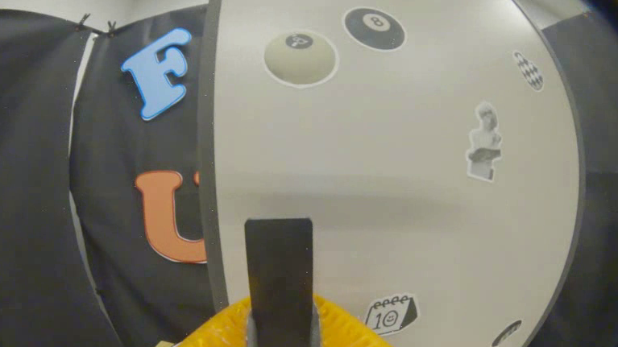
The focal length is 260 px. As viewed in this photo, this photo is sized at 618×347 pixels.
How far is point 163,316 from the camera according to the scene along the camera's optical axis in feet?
1.96

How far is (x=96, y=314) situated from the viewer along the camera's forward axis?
1.728 ft

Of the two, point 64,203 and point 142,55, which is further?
point 142,55

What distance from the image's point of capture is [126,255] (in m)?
0.61

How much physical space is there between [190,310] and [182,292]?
71 mm

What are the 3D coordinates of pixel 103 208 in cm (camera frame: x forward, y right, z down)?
(61.0, -63.1, 10.8)

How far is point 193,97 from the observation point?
2.187 ft

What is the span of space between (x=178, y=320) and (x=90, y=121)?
2.642 feet

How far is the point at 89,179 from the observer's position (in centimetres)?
60.5

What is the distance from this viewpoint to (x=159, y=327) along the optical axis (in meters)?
0.59

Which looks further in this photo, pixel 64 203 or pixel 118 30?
pixel 118 30

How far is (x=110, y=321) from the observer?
582 mm

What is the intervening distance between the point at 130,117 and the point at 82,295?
2.328 feet

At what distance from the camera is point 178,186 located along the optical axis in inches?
25.01

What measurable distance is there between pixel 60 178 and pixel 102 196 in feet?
0.59

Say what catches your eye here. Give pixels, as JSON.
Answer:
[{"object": "flat dark handle", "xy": [279, 298]}, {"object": "black eight ball", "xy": [375, 28]}, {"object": "shoe cabinet door", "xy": [386, 169]}, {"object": "little calendar drawing", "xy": [391, 314]}, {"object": "pale ball", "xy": [300, 58]}]

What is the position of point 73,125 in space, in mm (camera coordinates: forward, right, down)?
(593, -788, -222)
